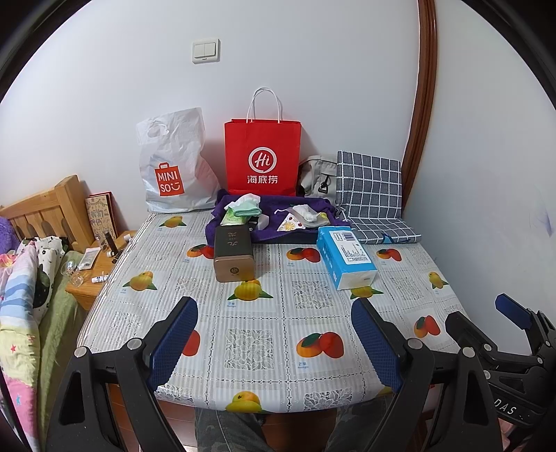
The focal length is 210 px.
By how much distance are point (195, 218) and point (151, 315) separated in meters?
0.345

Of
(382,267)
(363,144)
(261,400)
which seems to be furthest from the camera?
(363,144)

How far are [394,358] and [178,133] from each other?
61.2cm

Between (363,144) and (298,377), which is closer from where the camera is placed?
(298,377)

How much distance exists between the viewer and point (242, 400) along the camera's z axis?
247mm

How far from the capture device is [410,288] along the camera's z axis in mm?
434

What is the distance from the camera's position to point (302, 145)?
706 millimetres

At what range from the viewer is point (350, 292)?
1.402 ft

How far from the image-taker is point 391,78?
0.533m

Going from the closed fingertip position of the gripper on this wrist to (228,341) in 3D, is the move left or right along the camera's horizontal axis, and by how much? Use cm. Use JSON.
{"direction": "left", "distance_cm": 7.8}

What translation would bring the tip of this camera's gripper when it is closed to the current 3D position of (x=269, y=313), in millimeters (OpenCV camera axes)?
(-9, 98, 248)

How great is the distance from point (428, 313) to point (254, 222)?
1.616 feet

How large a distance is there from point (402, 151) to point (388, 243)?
18.12 inches

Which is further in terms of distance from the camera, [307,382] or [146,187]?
[146,187]

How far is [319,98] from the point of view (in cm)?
59.7

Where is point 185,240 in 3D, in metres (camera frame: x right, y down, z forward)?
(-0.239, -0.003, 0.536)

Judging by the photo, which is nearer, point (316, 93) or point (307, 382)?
point (307, 382)

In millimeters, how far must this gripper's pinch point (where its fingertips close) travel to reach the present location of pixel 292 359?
239

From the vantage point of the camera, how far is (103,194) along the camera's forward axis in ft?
2.292

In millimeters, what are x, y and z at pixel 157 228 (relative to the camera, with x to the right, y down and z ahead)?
(-348, -39, 566)

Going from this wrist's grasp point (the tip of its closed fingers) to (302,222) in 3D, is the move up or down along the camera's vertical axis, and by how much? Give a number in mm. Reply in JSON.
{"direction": "up", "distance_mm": 85}

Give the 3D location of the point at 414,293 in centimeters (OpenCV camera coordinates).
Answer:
(33.6, 12.4, 42.1)

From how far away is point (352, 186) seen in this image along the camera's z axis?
618 mm

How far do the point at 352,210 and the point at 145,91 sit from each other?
83.3 cm

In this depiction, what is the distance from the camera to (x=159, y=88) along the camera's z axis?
0.509 meters

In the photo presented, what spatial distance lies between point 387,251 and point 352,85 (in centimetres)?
57.8

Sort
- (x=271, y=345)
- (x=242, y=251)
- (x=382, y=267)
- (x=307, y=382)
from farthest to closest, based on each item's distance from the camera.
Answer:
(x=382, y=267)
(x=242, y=251)
(x=271, y=345)
(x=307, y=382)
